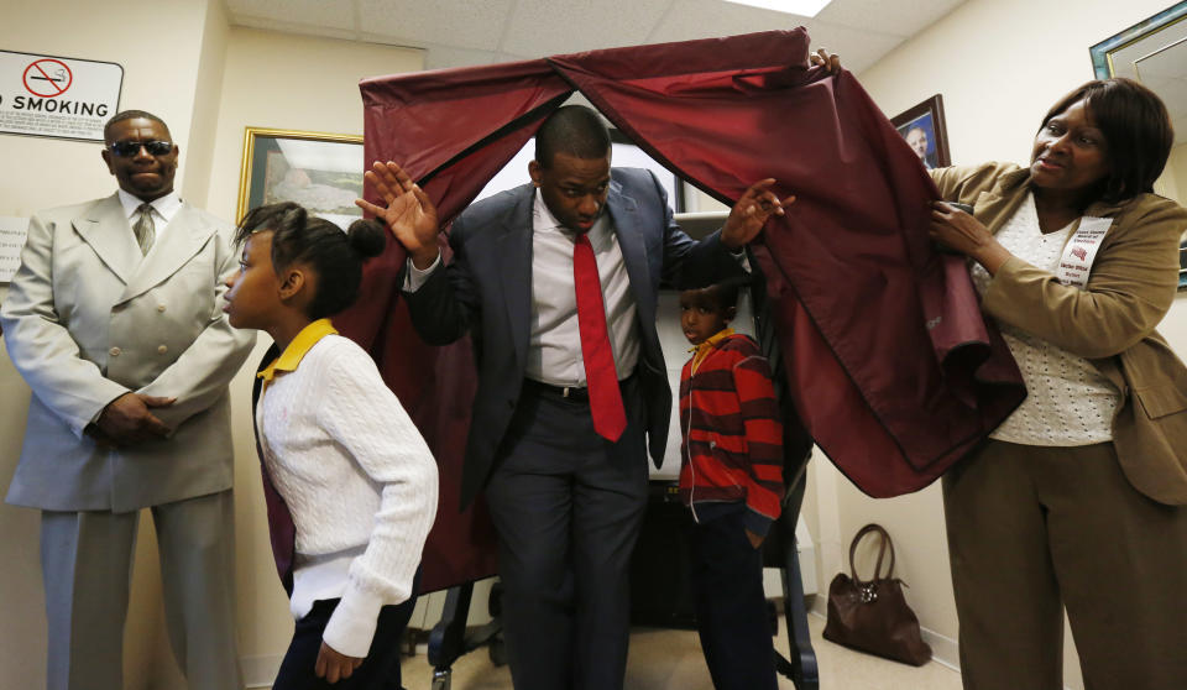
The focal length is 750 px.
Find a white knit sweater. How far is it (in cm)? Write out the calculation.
Pixel: (348, 486)
Endpoints: (325, 338), (365, 654)
Apparent size = sqrt((365 - 325)^2 + (654 - 338)^2) = 319 px
True size ≈ 52.9 cm
Depth = focal length * true size / apparent size = 750 * 52.9 / 319 = 124.4 cm
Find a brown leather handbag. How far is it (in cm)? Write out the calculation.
Pixel: (874, 610)
Endpoints: (850, 544), (897, 660)
Apparent size = sqrt((897 - 850)^2 + (660 - 544)^2) = 125 px
True size ≈ 47.3 cm
Depth = focal length * true size / apparent size = 750 * 47.3 / 125 = 283.8 cm
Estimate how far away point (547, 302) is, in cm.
167.8
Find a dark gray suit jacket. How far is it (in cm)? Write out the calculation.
Pixel: (508, 299)
Endpoints: (432, 344), (716, 233)
Apparent size = sqrt((716 - 432)^2 + (344 - 233)^2) = 305 px
True size ≈ 68.9 cm
Depth = focal length * true size / apparent size = 750 * 68.9 / 305 = 169.4 cm
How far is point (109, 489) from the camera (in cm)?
195.0
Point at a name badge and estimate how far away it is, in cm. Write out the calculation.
Pixel: (1082, 251)
Endpoints: (1066, 285), (1098, 218)
Apparent size = sqrt((1098 - 1066)^2 + (285 - 218)^2) = 74 px
True size ≈ 15.3 cm
Depth = focal length * true size / apparent size = 750 * 15.3 / 74 = 155.1 cm
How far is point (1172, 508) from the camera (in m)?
1.43
